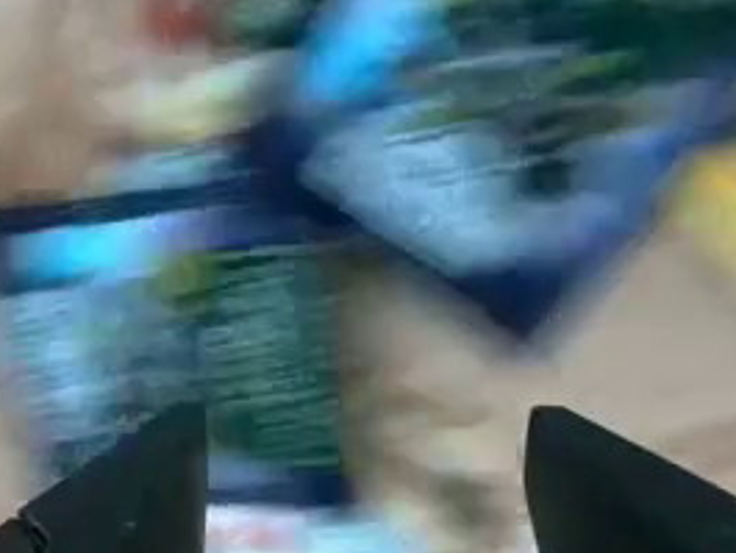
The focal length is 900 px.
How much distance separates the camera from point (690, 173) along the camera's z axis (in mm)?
150

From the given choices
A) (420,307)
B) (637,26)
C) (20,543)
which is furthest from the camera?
(420,307)

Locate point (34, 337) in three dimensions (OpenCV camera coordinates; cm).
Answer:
(-6.8, 1.2, 17.8)

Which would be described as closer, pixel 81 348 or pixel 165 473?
pixel 165 473

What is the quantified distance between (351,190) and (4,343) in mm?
82

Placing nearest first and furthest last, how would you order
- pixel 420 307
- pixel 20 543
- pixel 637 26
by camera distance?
pixel 20 543 → pixel 637 26 → pixel 420 307

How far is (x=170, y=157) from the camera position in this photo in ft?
0.535

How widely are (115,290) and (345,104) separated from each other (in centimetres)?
5.8

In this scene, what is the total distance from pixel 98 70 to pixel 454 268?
73 millimetres

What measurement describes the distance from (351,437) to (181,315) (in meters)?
0.040

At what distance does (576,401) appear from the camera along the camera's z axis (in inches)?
6.53

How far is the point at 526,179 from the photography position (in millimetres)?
152

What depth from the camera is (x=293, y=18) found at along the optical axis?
151 millimetres

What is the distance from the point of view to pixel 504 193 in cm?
15.3

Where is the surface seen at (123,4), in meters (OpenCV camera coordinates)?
(-0.043, -0.048, 0.156)

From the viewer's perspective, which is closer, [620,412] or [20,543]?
[20,543]

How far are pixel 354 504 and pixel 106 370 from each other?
5.6cm

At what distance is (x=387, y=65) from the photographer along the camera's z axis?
0.488 ft

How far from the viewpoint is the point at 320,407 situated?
0.170 metres

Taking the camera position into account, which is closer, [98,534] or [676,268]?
[98,534]

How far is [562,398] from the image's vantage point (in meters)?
0.166

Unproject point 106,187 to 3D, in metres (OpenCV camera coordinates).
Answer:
(-0.050, -0.017, 0.167)

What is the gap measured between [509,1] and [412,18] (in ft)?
0.050
